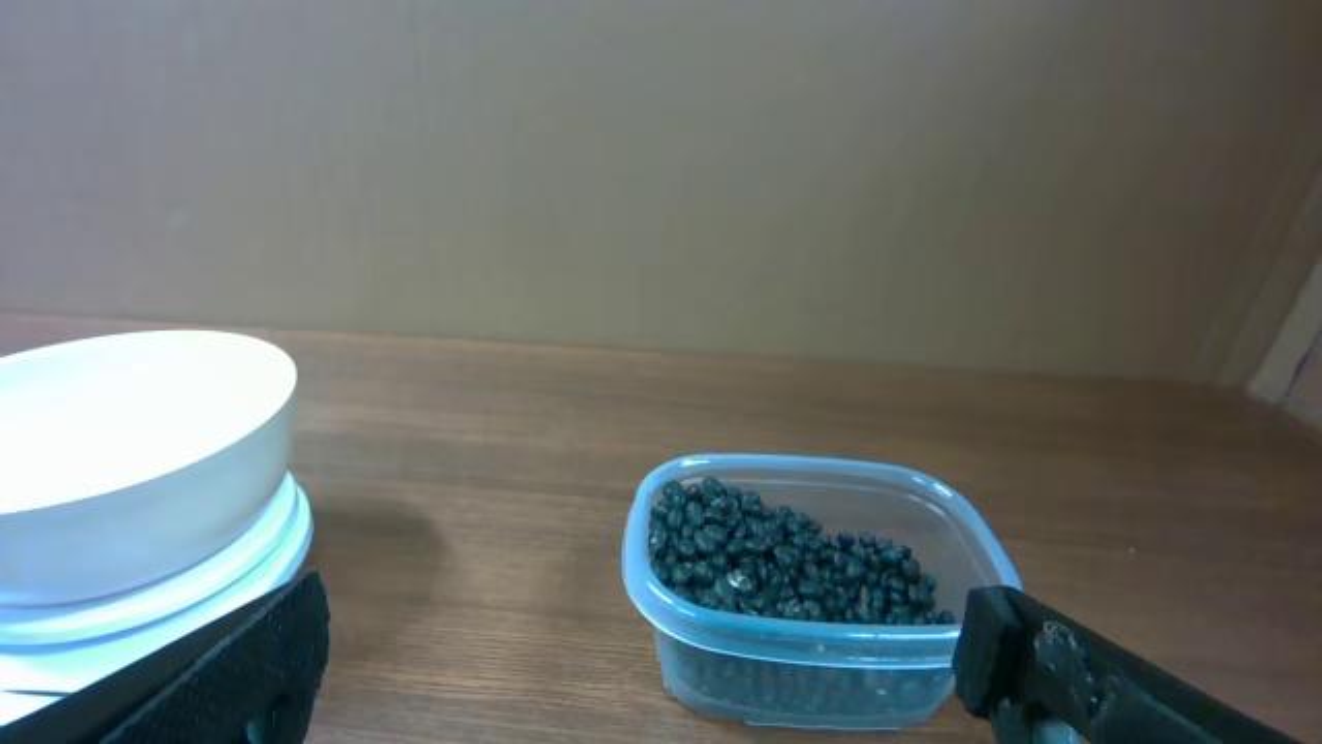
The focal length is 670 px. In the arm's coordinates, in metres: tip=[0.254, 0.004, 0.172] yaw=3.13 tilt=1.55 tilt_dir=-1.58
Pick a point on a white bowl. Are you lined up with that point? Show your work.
White bowl: pixel (145, 414)
Where the gripper would land if lowered straight down: below the picture
Offset right in the picture ≈ -0.279 m
Offset up in the picture ≈ 0.247 m
Picture right, in the arm's axes = (cos(yaw), sin(yaw)) = (cos(3.13), sin(3.13)) = (-1.000, 0.012)
Picture up, in the arm's axes = (-sin(yaw), cos(yaw)) = (-0.012, -1.000)
Move = offset right · picture right + offset up · picture up = -0.279 · (-1.000, 0.012) + 0.247 · (-0.012, -1.000) = (0.276, -0.250) m
New position = tip + move = (0.254, 0.004) + (0.276, -0.250) = (0.530, -0.246) m
Length of the move = √(0.276² + (-0.250)²) = 0.372 m
Lined up (within 0.02 m)? 0.372 ≥ 0.02, so no
